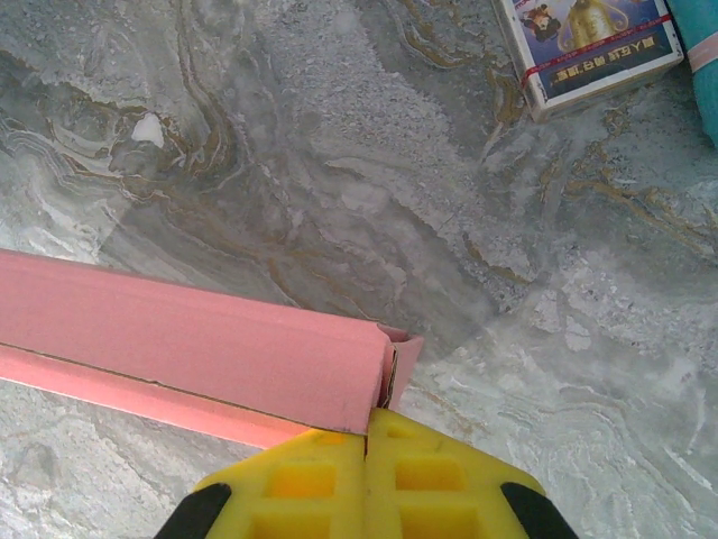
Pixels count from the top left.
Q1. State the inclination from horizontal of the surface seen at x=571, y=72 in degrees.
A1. 1

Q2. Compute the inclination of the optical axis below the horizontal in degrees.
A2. 78

